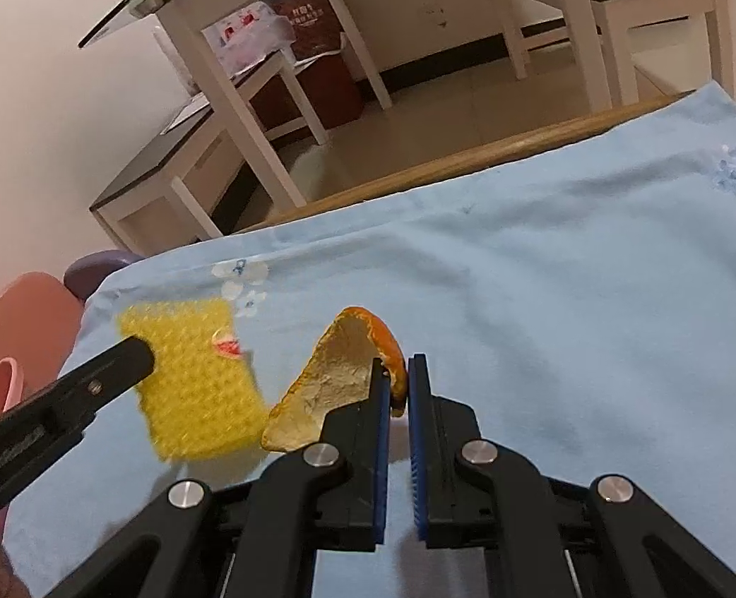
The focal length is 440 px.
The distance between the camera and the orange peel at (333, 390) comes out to 14.4 centimeters.
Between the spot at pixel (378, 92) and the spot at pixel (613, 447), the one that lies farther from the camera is the spot at pixel (378, 92).
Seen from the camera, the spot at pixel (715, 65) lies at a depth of 55.1 centimeters.
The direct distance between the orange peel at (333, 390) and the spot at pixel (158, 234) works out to 121.9 centimeters.
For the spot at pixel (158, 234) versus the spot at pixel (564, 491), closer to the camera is the spot at pixel (564, 491).
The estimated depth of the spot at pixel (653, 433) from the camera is 11.2 centimeters.
